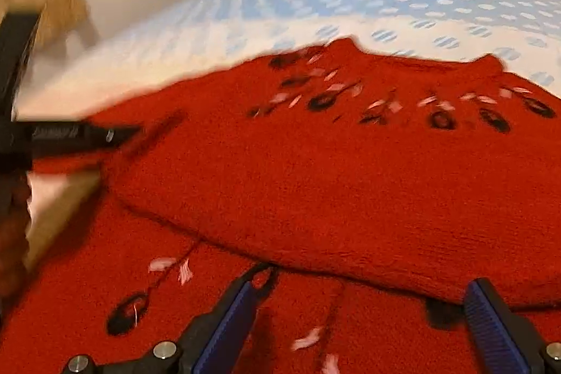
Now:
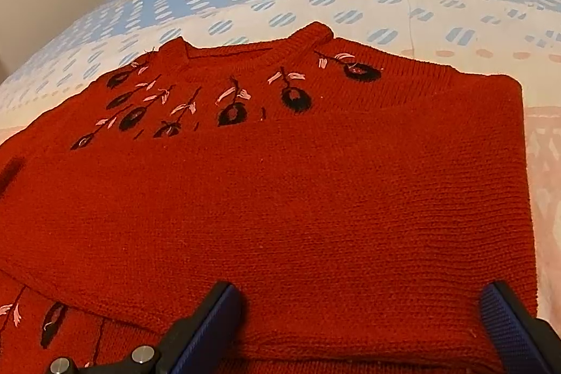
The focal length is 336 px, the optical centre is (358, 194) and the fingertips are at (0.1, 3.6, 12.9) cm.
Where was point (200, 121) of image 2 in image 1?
[409, 120]
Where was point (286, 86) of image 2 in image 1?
[481, 107]
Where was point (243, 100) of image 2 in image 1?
[447, 111]
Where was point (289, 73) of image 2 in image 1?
[480, 95]
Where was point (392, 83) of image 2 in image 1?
out of view
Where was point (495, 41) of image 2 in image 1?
out of view
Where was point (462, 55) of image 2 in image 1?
out of view
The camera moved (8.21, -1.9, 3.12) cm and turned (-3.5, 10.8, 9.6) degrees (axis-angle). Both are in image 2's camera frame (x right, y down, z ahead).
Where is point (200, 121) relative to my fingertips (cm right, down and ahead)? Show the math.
Match in image 1: (409, 120)
Lens distortion: too large to triangulate
Depth ≈ 18.9 cm
Right of the camera ≈ -9.9 cm
Down from the camera ≈ -4.6 cm
Offset = (right, down, depth) - fingertips = (-9.9, -4.6, 18.9) - (0.1, 3.6, 12.9) = (-10.0, -8.2, 6.0) cm
Would the fingertips close on that exact spot? no
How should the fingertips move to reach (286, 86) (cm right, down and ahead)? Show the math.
Match in image 1: (481, 107)
Lens distortion: too large to triangulate
Depth ≈ 20.9 cm
Right of the camera ≈ -4.8 cm
Down from the camera ≈ -7.1 cm
Offset = (right, down, depth) - fingertips = (-4.8, -7.1, 20.9) - (0.1, 3.6, 12.9) = (-4.9, -10.7, 8.0) cm
Would the fingertips close on that exact spot? no
